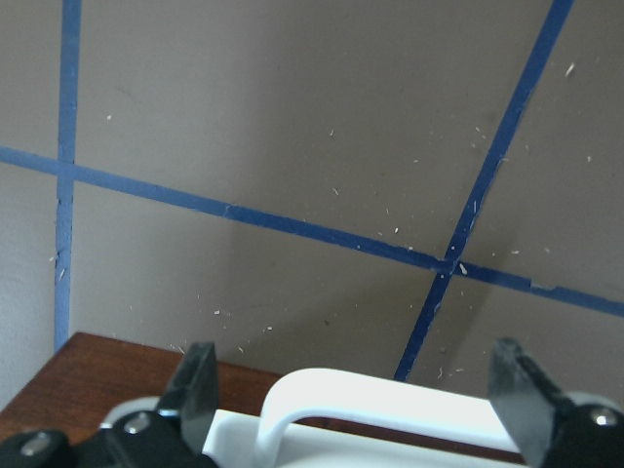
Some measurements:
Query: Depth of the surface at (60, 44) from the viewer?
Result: Roughly 24 centimeters.
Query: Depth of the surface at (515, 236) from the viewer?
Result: Roughly 27 centimeters.
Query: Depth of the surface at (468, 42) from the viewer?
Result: Roughly 23 centimeters.
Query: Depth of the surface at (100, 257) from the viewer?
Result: Roughly 29 centimeters.
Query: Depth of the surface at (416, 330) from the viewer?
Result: Roughly 30 centimeters.
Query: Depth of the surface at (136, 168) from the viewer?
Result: Roughly 27 centimeters.
